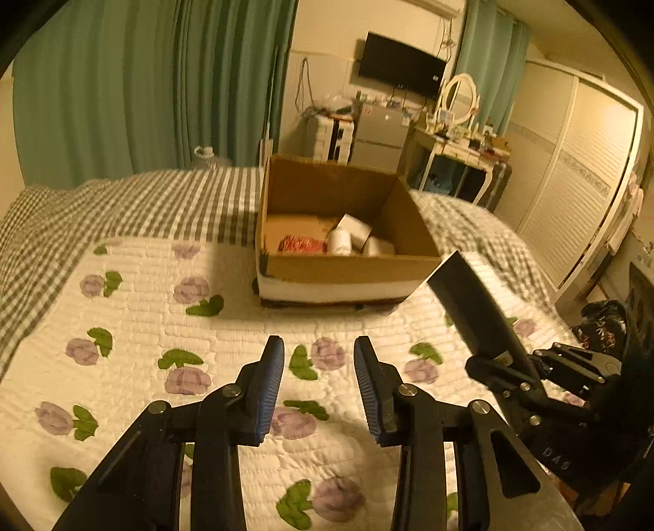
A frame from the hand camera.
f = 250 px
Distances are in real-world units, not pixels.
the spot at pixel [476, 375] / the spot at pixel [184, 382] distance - 10.3 inches
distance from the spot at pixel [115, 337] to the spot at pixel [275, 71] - 83.0 inches
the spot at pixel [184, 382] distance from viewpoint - 8.6 inches
